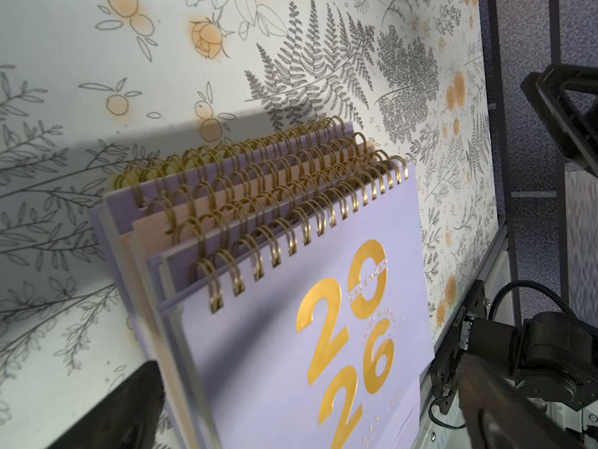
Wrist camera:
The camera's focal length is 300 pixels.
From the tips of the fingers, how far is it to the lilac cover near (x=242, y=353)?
22 mm, roughly.

